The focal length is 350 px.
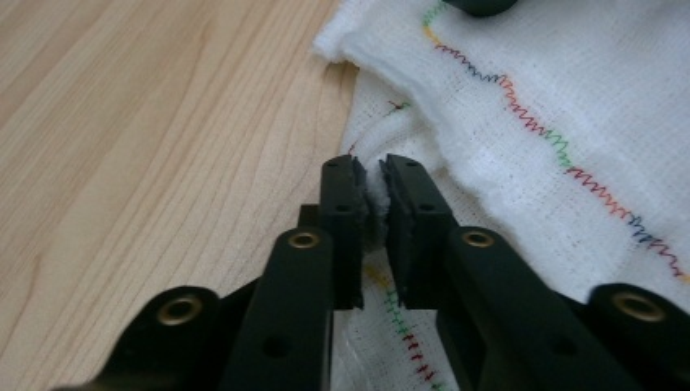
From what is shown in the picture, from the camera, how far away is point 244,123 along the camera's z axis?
0.135 metres

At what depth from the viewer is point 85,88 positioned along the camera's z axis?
150mm

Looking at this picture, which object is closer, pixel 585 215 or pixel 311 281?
pixel 311 281

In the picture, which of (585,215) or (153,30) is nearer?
(585,215)

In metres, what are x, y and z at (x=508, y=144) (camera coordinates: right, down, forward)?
(0.045, -0.014, 0.097)

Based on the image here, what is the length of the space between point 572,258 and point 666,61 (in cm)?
7.7

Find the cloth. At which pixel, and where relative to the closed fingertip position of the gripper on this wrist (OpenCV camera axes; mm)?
[552,98], offset (54, -23, -9)

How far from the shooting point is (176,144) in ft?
0.443

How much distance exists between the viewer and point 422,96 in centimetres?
10.2

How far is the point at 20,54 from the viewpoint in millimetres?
162

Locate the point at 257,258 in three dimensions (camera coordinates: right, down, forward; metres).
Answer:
(-0.029, 0.020, 0.116)

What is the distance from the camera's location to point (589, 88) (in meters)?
0.100

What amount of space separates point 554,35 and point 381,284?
10.2 centimetres

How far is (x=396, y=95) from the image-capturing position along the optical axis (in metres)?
0.108

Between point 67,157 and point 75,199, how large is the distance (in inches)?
0.79

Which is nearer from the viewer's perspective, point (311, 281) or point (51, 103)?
point (311, 281)

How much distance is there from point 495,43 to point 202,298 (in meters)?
0.111

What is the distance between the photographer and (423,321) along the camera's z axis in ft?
0.286
